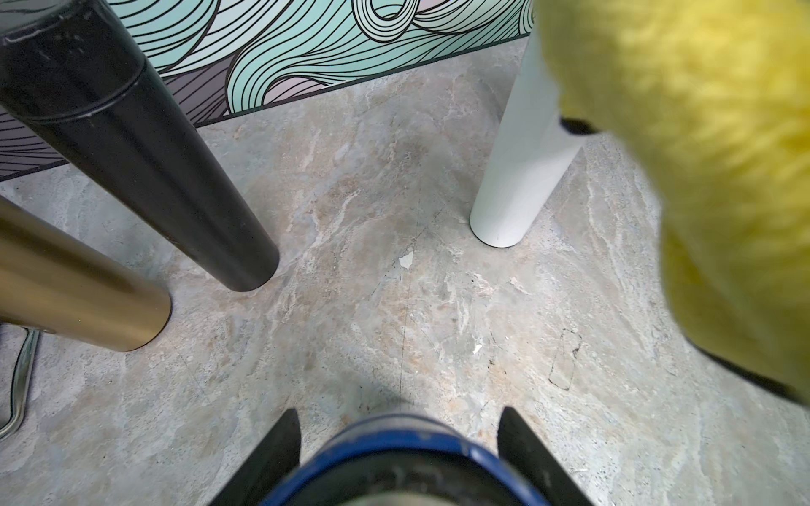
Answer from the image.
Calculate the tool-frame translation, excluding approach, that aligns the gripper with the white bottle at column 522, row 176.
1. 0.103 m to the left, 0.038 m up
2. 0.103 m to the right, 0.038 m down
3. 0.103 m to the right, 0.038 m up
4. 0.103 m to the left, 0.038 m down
3.
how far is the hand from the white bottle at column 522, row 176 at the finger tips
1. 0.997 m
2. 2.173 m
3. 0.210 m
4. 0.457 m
3.
